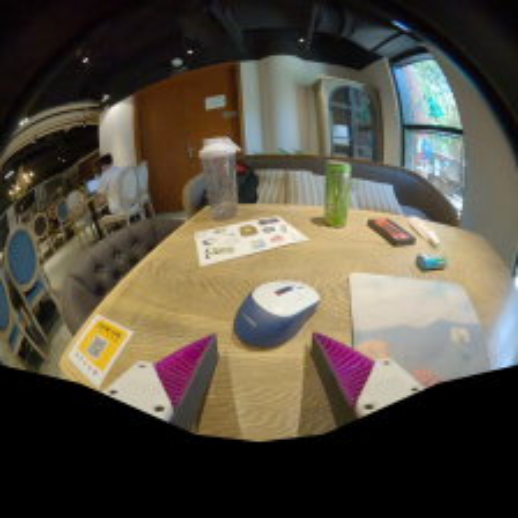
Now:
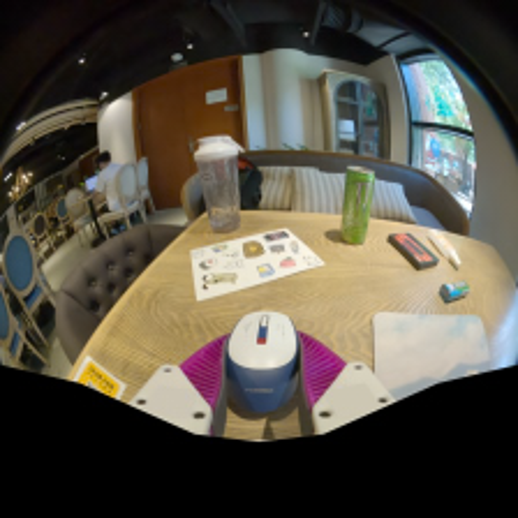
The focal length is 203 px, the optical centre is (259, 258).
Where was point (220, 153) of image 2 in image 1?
[221, 152]
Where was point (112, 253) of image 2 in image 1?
[118, 243]
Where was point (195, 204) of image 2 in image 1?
[195, 204]
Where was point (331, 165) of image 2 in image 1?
[323, 167]
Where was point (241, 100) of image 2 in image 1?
[239, 106]
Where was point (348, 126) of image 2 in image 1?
[341, 130]
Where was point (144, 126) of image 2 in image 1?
[144, 130]
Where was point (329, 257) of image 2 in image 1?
[313, 235]
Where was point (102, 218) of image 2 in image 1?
[102, 220]
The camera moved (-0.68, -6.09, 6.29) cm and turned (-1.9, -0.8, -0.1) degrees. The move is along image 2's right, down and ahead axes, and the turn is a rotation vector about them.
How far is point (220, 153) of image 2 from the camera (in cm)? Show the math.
Match in image 1: (221, 152)
Lens distortion: too large to triangulate
Estimated depth ≈ 35.8 cm
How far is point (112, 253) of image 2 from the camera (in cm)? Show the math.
Match in image 1: (118, 243)
Lens distortion: too large to triangulate
Estimated depth ≈ 57.3 cm
